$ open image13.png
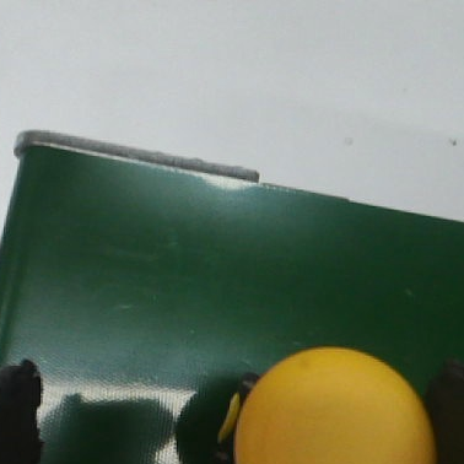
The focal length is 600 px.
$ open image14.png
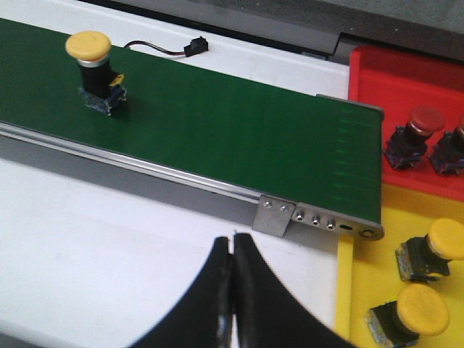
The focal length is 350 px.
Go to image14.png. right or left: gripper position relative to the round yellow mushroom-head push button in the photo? Left.
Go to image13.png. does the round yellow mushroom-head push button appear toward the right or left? Right.
